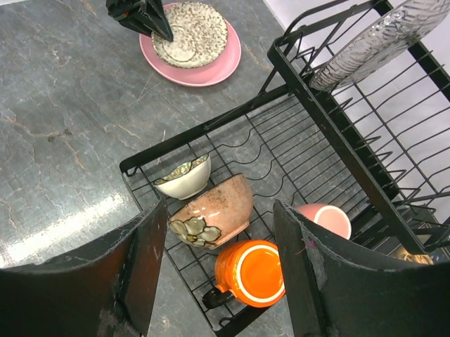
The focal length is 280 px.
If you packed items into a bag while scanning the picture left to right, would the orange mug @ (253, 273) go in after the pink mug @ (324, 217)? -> No
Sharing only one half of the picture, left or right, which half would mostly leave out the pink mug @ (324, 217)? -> Left
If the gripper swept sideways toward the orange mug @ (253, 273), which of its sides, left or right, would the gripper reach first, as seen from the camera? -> Left
